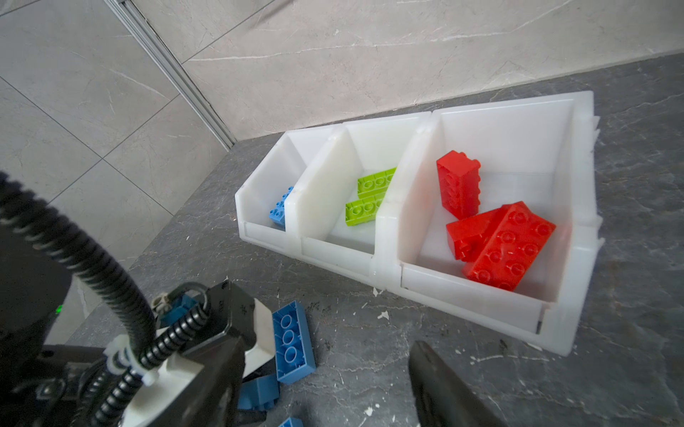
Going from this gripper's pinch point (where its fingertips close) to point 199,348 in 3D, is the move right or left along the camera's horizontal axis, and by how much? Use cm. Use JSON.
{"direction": "left", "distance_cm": 6.5}

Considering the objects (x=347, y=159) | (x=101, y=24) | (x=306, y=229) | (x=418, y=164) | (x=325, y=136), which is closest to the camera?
(x=418, y=164)

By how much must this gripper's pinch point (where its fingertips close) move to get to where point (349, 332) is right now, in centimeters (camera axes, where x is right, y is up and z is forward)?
(2.3, -6.1, 14.4)

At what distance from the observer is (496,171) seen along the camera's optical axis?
0.27 m

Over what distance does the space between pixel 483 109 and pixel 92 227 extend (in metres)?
0.79

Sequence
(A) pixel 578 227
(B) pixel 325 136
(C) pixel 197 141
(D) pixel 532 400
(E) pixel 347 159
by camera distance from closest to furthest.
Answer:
(A) pixel 578 227, (D) pixel 532 400, (E) pixel 347 159, (B) pixel 325 136, (C) pixel 197 141

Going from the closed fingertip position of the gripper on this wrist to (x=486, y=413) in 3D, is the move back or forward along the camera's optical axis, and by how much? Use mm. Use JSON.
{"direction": "back", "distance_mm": 35}

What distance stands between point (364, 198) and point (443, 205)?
0.311 feet

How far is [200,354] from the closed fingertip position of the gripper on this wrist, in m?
0.07

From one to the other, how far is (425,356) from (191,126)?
0.84 metres

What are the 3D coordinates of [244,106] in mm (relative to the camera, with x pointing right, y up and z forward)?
(-233, 282, 678)

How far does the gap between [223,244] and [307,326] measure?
0.25m

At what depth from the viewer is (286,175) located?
41.1 centimetres

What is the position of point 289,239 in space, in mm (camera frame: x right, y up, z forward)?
(-46, -30, 289)

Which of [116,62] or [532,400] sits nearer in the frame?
[532,400]

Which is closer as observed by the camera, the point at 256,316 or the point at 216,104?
the point at 256,316

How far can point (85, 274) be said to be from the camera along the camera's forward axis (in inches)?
3.05

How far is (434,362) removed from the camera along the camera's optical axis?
0.08 meters

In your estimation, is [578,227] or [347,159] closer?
[578,227]

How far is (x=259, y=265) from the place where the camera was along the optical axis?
0.36 m

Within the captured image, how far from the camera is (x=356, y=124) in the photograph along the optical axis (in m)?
0.32

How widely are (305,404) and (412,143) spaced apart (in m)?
0.25

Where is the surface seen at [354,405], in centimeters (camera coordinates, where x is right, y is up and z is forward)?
(2.3, -15.0, 19.9)

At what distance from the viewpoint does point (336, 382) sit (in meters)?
0.22

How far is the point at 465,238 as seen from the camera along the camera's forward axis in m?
0.21

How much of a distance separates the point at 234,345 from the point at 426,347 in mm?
69

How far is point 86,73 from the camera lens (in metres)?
0.54
